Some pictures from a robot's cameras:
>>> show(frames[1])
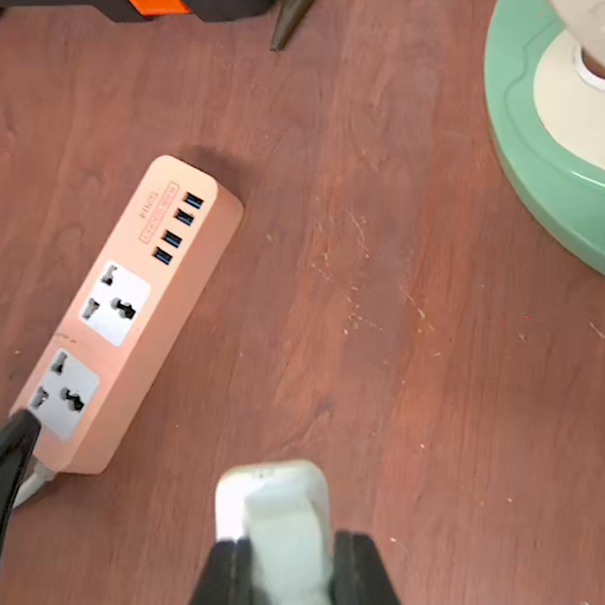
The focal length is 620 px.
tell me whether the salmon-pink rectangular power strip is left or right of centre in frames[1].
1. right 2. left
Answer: 2. left
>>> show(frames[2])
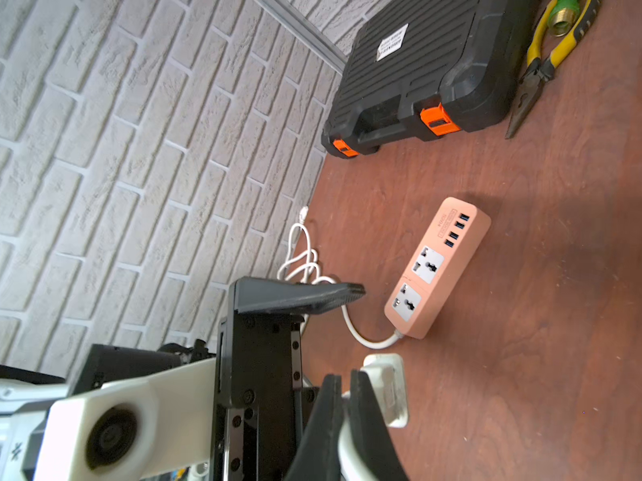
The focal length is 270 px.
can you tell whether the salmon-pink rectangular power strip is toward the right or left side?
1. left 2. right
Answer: 2. right
